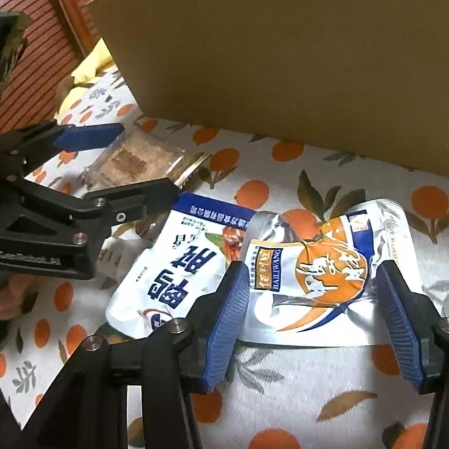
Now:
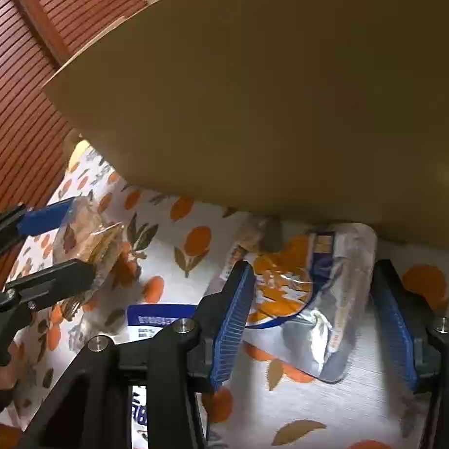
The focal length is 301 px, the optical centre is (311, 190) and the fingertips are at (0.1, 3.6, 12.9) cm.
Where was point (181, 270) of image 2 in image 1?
[207, 184]
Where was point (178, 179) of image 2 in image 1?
[206, 110]
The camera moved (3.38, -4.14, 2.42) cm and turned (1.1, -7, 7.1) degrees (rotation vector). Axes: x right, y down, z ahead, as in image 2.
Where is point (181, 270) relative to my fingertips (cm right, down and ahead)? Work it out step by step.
Same point in image 1: (207, 184)
Lens distortion: too large to triangulate
Estimated depth ~ 16.3 cm
Right of the camera ~ -7.8 cm
Down from the camera ~ 4.8 cm
From the fingertips = (right, down, depth) - fingertips = (-7.8, 4.8, 16.3) - (0.1, 3.6, 12.9) = (-7.9, 1.2, 3.4) cm
Between the fingers? no
